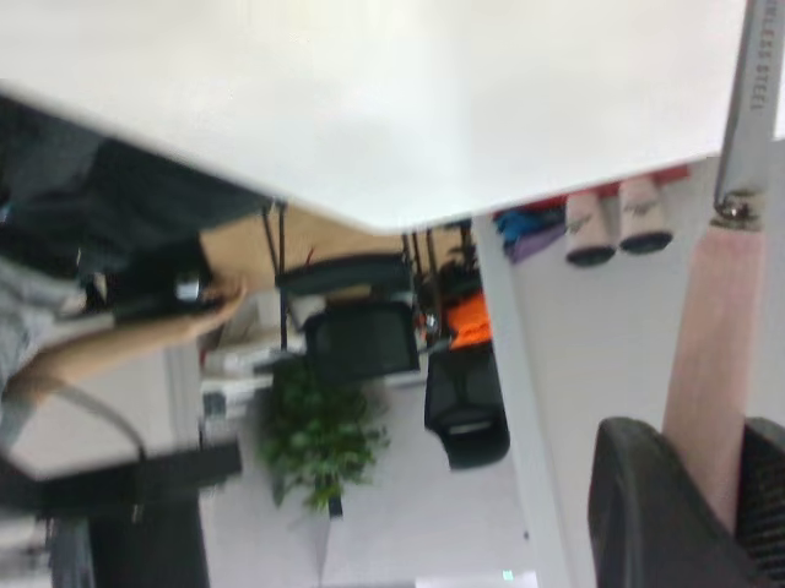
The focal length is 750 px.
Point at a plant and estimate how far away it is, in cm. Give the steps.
Pixel: (320, 434)
Opposite edges: (259, 416), (371, 472)
Span in pixels = √((371 − 259)² + (472 − 416)²) = 125 px
Actual span ≈ 53.9 cm
Depth = focal length × actual span / span in pixels = 750 × 53.9 / 125 = 323.4 cm
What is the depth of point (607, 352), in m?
1.248
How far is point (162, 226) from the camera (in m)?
1.051
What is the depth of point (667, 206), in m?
1.231
